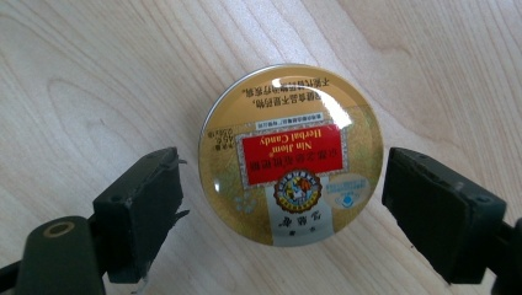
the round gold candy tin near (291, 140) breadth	0.058 m
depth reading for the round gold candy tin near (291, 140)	0.097 m
